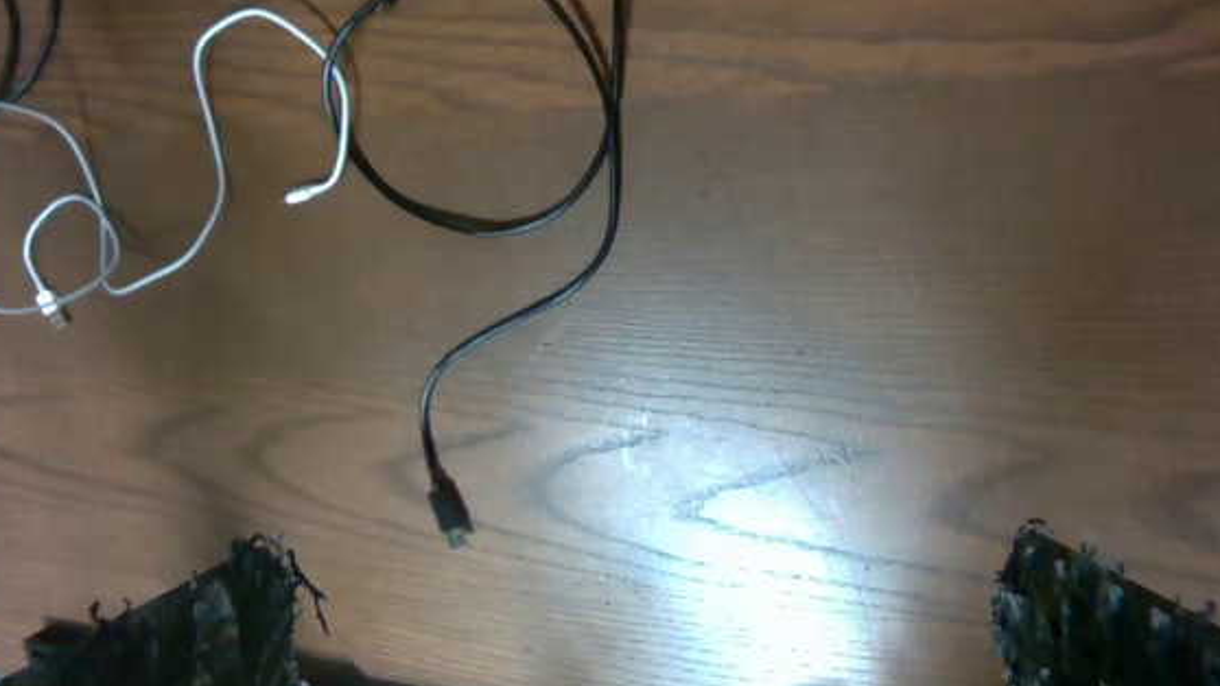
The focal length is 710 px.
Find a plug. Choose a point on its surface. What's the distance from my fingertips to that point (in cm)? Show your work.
Where the fingertips would meet: pixel (625, 608), depth ≈ 9.5 cm
Plug: pixel (447, 503), depth ≈ 44.9 cm
Ahead = object depth − fingertip depth = 44.9 − 9.5 = 35.4 cm
Right of the fingertips ≈ -11.4 cm
Down from the fingertips ≈ 6.3 cm
Straight-line distance = √(ahead² + right² + down²) = √(35.4² + (-11.4)² + 6.3²) = 37.7 cm
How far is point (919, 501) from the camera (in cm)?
37.2
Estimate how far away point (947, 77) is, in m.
0.324
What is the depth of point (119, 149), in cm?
45.5
